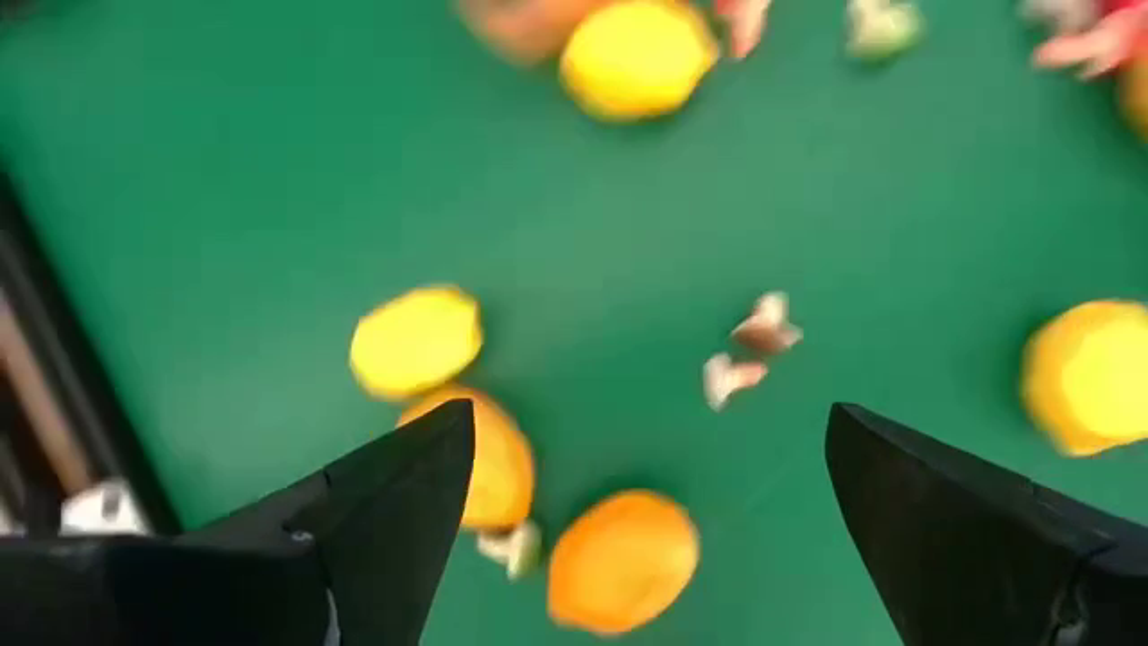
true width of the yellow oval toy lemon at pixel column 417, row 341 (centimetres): 7
